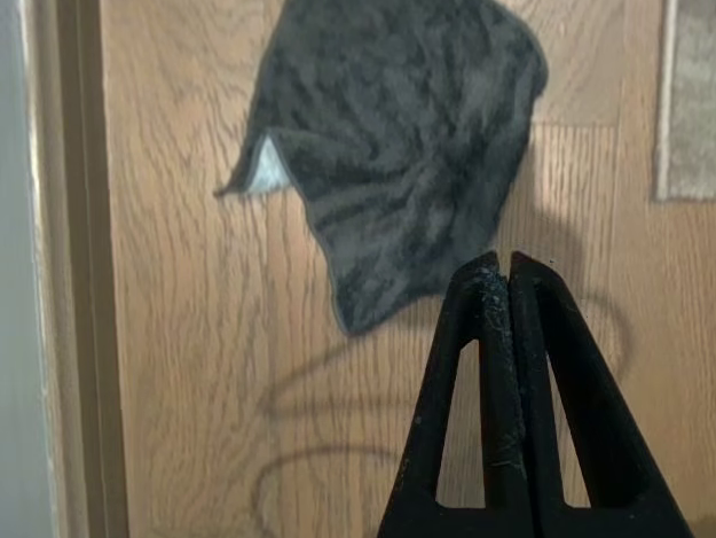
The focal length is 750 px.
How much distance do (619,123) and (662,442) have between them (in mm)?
246

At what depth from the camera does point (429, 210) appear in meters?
0.545

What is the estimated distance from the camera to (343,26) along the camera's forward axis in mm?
545

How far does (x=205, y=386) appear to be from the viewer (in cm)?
59.3

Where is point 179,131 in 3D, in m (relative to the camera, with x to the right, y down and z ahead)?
(-0.128, -0.099, 0.570)

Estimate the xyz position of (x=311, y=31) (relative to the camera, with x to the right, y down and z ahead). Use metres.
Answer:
(-0.031, -0.167, 0.548)

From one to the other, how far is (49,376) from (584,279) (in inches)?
15.08

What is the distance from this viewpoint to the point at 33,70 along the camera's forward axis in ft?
1.642

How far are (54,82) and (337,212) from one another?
200 millimetres

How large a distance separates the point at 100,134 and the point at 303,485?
30.4 centimetres

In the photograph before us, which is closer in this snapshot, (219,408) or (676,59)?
(676,59)

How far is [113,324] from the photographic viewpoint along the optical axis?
1.929 ft

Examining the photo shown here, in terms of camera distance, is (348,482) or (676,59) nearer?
(676,59)

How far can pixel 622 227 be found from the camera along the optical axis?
53.8cm

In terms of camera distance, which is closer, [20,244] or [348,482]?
[20,244]

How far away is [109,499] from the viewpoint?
23.11 inches

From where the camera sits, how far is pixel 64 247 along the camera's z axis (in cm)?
52.5

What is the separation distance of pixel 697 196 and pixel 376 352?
0.265m

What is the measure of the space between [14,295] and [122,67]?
185 mm

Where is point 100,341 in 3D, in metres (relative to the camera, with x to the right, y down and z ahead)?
(-0.187, 0.054, 0.569)

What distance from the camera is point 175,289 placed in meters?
0.585
